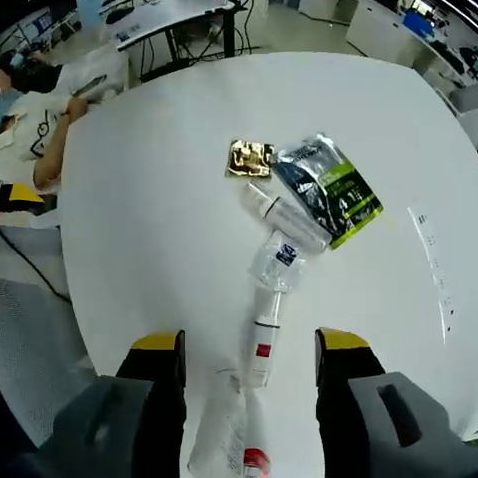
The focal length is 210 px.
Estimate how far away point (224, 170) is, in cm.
28.6
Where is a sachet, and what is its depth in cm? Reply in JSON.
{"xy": [279, 264], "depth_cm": 26.0}
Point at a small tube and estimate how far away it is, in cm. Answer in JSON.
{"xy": [262, 349], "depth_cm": 21.1}
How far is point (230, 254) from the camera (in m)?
0.262
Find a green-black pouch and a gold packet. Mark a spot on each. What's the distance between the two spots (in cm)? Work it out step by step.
Green-black pouch: pixel (330, 194), depth: about 28.0 cm
Gold packet: pixel (251, 159), depth: about 29.0 cm
Difference across the image: about 12.3 cm
Depth difference = 29.0 - 28.0 = 1.0 cm
Distance = sqrt(difference across the image^2 + depth difference^2) = sqrt(12.3^2 + 1.0^2) = 12.3 cm
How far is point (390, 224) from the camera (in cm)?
27.9
